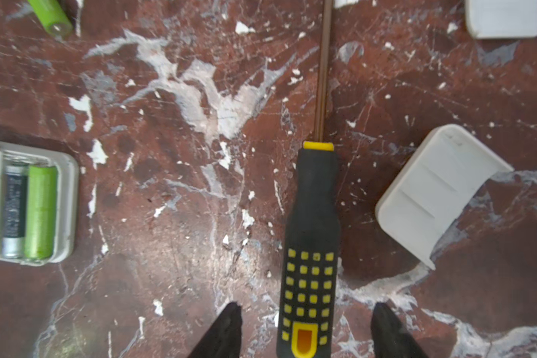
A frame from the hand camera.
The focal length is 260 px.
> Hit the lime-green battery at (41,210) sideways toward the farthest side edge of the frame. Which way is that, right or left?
right
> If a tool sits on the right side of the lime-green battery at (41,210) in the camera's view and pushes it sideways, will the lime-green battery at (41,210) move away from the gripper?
yes
